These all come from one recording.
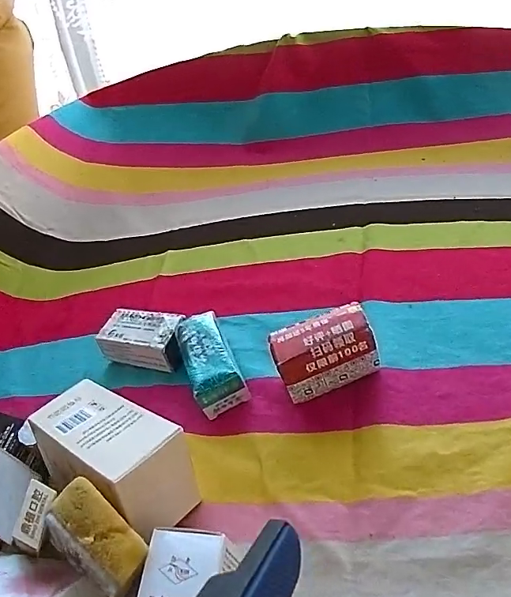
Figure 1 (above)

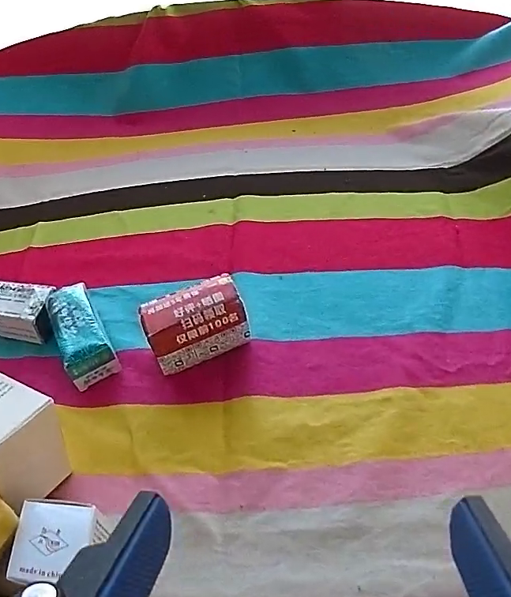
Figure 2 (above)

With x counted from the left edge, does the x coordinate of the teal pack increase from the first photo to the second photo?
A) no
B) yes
A
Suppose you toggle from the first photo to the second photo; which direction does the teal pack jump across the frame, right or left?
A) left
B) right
A
